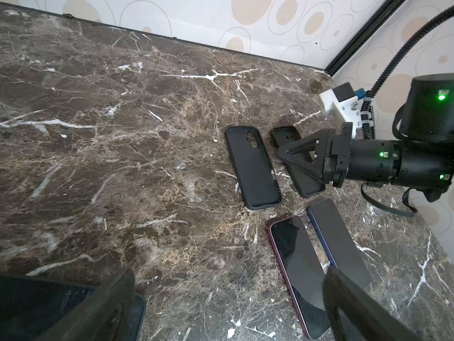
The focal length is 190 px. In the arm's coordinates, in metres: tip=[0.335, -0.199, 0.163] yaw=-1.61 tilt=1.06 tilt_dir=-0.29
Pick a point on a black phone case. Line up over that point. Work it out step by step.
Black phone case: at (261, 193)
Going straight down, the gripper lands at: (169, 289)
Offset right in the picture ≈ 0.132 m
Offset up in the picture ≈ 0.131 m
Picture right, in the arm's axes = (cos(yaw), sin(yaw)) = (cos(-1.61), sin(-1.61)) = (-0.039, -0.999)
Picture up, in the arm's axes = (-sin(yaw), cos(yaw)) = (0.999, -0.039)
Move = offset right · picture right + offset up · picture up = 0.132 · (-0.039, -0.999) + 0.131 · (0.999, -0.039) = (0.126, -0.137) m
Target = tip + move = (0.335, -0.199) + (0.126, -0.137) = (0.461, -0.336) m
Distance to move = √(0.126² + (-0.137)²) = 0.186 m
Lined up to begin with (within 0.02 m)? 0.186 ≥ 0.02, so no
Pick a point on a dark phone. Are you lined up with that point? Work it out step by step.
Dark phone: at (300, 266)
Going straight down, the gripper lands at: (169, 289)
Offset right in the picture ≈ 0.189 m
Offset up in the picture ≈ 0.027 m
Picture right, in the arm's axes = (cos(yaw), sin(yaw)) = (cos(-1.61), sin(-1.61)) = (-0.039, -0.999)
Picture up, in the arm's axes = (-sin(yaw), cos(yaw)) = (0.999, -0.039)
Move = offset right · picture right + offset up · picture up = 0.189 · (-0.039, -0.999) + 0.027 · (0.999, -0.039) = (0.020, -0.190) m
Target = tip + move = (0.335, -0.199) + (0.020, -0.190) = (0.355, -0.389) m
Distance to move = √(0.020² + (-0.190)²) = 0.191 m
Lined up (within 0.02 m)? 0.191 ≥ 0.02, so no
